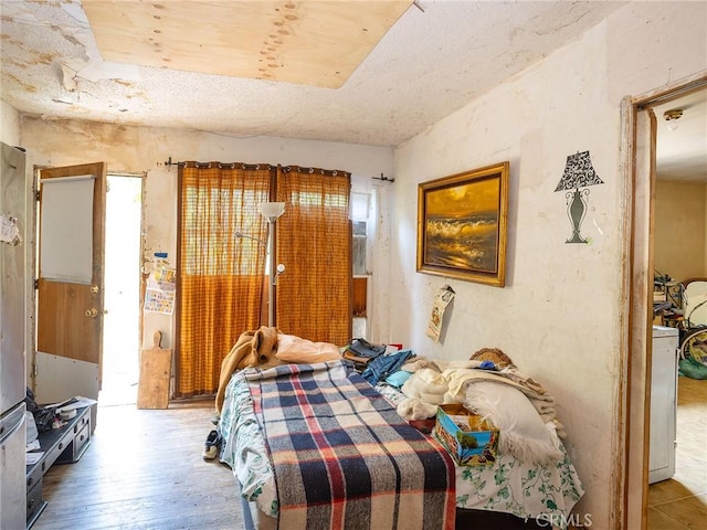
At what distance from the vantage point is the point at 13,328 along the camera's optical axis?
6.24 feet

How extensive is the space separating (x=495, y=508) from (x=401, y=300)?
101 inches

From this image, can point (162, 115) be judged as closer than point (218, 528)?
No

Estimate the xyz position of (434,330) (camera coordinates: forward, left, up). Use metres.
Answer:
(3.46, -0.68, -0.55)

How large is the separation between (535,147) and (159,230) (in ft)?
10.6

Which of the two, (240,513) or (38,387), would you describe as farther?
(38,387)

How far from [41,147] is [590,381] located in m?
4.43

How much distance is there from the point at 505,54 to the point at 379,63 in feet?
2.30

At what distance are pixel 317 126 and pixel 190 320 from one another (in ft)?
6.96

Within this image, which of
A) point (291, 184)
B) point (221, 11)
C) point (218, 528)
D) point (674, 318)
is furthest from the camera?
point (674, 318)

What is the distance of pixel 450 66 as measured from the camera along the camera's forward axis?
8.04ft

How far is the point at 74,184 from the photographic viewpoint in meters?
3.32

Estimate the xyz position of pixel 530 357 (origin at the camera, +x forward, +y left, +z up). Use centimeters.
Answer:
(241, -104, -54)

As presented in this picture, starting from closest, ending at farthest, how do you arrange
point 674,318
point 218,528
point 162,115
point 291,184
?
point 218,528, point 162,115, point 291,184, point 674,318

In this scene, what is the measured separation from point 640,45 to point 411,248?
2.44 m

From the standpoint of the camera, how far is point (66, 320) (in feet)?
11.0

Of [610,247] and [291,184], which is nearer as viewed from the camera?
[610,247]

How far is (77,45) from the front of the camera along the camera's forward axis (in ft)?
7.43

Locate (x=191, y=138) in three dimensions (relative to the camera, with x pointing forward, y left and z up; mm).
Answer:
(3885, 1524, 1191)

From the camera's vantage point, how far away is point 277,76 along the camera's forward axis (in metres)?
2.46

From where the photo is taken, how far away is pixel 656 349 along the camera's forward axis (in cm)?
255

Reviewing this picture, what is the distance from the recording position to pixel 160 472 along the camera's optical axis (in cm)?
261

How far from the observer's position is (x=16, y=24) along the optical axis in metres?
2.05
